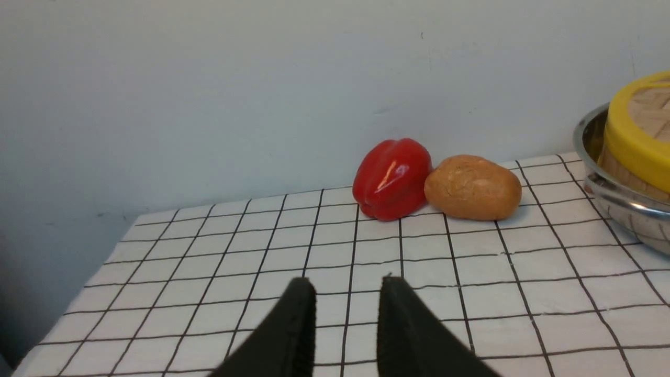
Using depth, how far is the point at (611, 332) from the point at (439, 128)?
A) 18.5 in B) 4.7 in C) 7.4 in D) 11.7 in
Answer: D
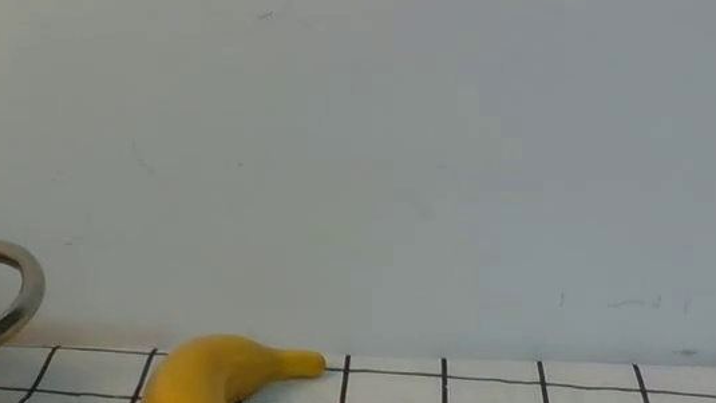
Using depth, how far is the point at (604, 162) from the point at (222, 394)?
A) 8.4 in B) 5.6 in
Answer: A
